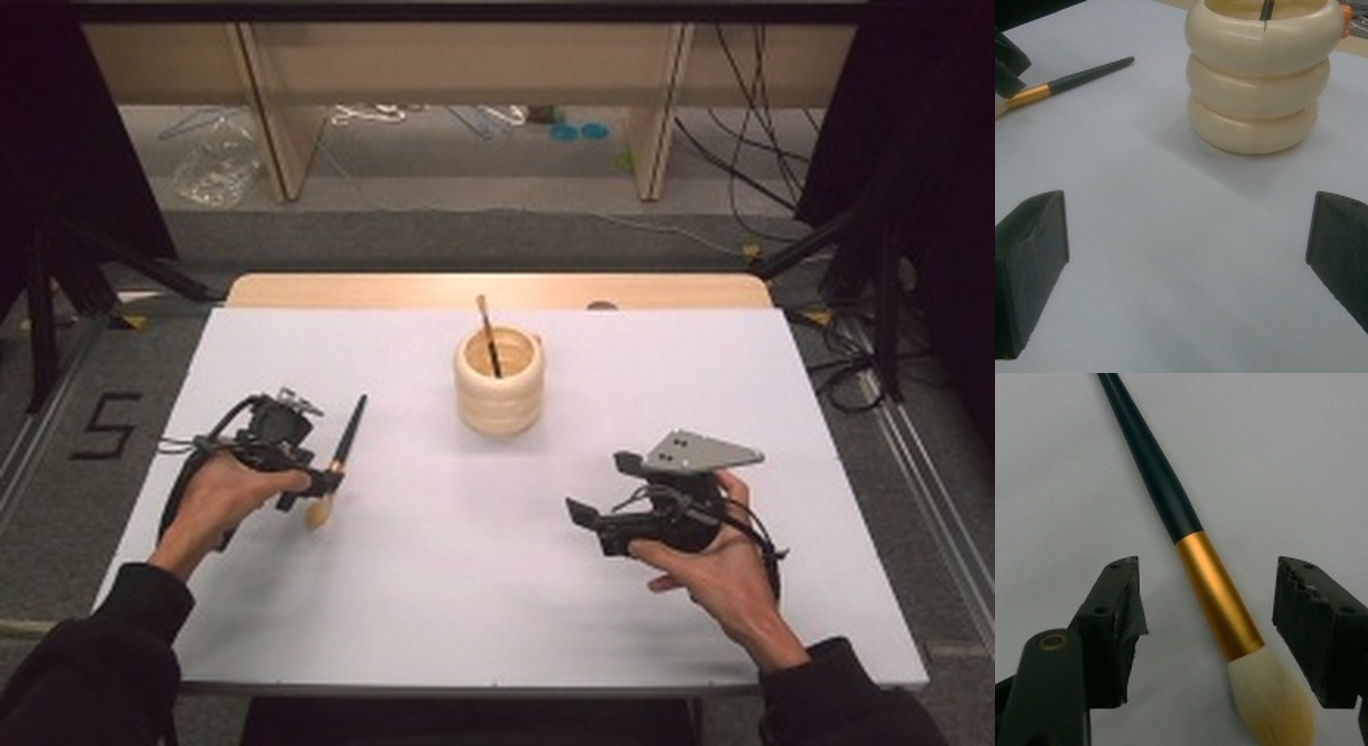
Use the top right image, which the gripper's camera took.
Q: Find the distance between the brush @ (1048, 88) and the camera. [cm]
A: 33.7 centimeters.
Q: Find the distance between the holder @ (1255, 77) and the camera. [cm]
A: 21.8 centimeters.
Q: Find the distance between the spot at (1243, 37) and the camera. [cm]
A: 20.4 centimeters.
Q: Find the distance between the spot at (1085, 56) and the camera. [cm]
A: 40.2 centimeters.
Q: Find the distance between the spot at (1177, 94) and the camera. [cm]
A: 33.7 centimeters.
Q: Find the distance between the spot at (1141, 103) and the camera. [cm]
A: 32.8 centimeters.
